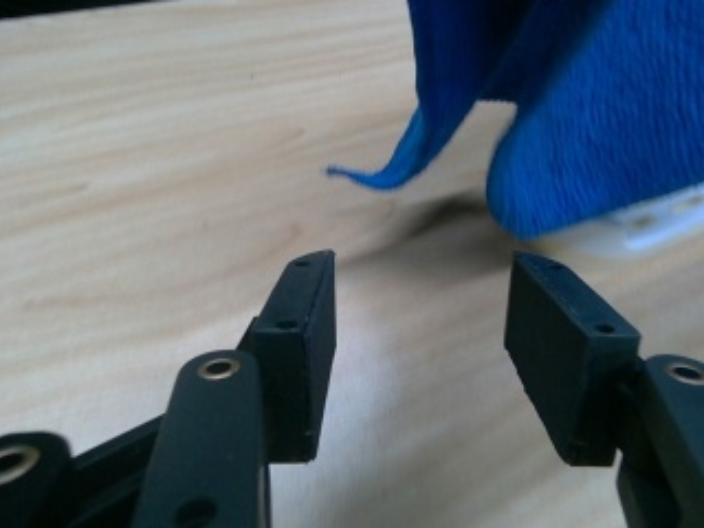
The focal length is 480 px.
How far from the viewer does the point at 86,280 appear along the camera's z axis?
17.5 cm

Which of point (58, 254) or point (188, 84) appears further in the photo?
point (188, 84)

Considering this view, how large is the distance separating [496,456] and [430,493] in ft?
0.075

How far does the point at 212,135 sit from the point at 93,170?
5.4 centimetres

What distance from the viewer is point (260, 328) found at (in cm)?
7.5

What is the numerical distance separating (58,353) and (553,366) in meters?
0.150

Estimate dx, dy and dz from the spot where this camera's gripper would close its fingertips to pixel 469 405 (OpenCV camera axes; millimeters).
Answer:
(21, 38, 35)

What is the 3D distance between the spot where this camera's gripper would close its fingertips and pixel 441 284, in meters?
0.067

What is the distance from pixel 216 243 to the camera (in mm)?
187

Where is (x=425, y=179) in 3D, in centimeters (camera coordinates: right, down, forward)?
(3.3, -3.8, 21.4)

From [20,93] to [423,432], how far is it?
258 millimetres

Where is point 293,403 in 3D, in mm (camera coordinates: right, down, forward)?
(-9, 23, 77)

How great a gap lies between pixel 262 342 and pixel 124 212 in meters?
0.149

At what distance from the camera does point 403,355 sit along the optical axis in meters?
0.158

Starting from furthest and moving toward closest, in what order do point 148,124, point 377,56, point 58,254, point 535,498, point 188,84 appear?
1. point 377,56
2. point 188,84
3. point 148,124
4. point 58,254
5. point 535,498

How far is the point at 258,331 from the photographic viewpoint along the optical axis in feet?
0.245

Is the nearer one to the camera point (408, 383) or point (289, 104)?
point (408, 383)

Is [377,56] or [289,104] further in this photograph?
[377,56]

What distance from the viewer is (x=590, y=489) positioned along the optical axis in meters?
0.132

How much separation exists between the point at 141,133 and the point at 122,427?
0.478 ft

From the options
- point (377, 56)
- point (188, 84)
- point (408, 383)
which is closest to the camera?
point (408, 383)

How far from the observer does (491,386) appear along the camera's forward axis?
0.151 meters

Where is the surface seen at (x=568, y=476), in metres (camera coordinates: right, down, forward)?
(0.063, 0.061, 0.134)

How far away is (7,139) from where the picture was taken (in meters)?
0.225

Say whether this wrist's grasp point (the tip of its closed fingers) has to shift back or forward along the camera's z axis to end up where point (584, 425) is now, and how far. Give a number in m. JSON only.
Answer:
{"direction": "back", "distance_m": 0.038}

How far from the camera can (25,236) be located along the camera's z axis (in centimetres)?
18.8

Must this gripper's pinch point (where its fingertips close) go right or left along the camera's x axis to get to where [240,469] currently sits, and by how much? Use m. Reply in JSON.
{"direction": "left", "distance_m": 0.028}
